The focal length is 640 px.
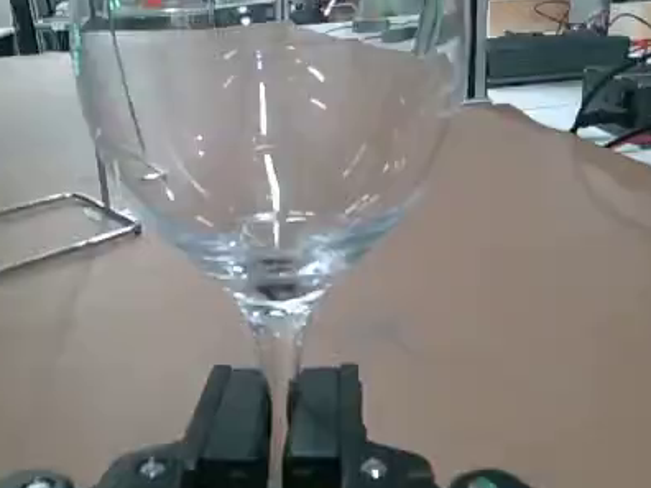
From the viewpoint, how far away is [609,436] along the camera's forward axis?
0.23 meters

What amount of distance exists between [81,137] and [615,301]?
62.5 cm

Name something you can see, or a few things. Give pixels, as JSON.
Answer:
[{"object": "clear goblet", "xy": [262, 127]}]

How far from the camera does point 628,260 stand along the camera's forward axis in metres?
0.36

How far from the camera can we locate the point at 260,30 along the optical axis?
104 millimetres

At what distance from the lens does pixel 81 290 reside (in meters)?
0.36

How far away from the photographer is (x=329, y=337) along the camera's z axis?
12.02 inches

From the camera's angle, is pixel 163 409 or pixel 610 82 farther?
pixel 610 82

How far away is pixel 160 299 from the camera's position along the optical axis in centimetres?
34.9

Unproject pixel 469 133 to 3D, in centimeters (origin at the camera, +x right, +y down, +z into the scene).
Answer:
(14.6, -11.3, 64.4)

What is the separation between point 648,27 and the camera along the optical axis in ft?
3.79

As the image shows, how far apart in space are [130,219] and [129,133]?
37.0cm

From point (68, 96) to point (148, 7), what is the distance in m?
1.01

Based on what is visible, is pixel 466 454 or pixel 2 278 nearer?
pixel 466 454

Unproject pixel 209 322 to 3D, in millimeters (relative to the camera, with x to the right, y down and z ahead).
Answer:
(-59, 40, 323)

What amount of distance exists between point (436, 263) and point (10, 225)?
316 mm

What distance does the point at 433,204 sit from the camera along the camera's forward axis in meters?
0.47

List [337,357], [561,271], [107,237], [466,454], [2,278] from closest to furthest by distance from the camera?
[466,454] < [337,357] < [561,271] < [2,278] < [107,237]
